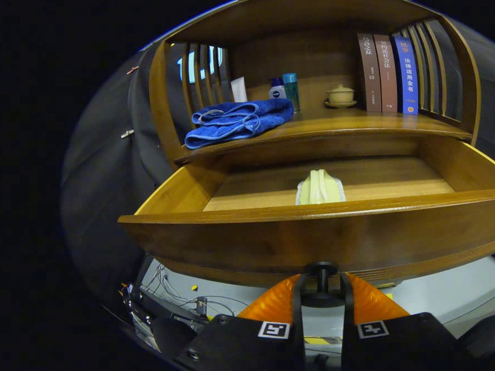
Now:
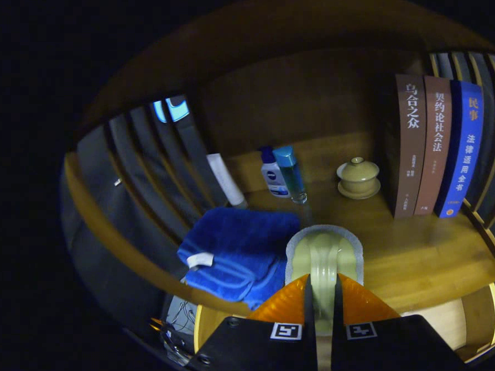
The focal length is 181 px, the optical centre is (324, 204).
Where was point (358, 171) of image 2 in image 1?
[339, 89]
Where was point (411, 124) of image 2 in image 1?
[367, 52]
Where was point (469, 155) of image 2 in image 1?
[409, 69]
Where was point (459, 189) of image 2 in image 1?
[410, 90]
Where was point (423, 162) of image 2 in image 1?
[379, 73]
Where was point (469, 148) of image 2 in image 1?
[408, 65]
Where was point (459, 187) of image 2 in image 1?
[410, 88]
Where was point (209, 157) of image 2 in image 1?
[232, 82]
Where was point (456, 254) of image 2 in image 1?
[418, 122]
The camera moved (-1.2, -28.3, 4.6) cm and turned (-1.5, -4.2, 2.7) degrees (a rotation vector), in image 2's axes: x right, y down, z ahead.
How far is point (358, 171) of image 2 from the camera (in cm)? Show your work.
In image 1: (339, 89)
Lens distortion: too large to triangulate
Depth: about 32.4 cm
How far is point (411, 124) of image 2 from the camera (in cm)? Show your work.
In image 1: (367, 52)
Lens distortion: too large to triangulate
Depth: about 18.1 cm
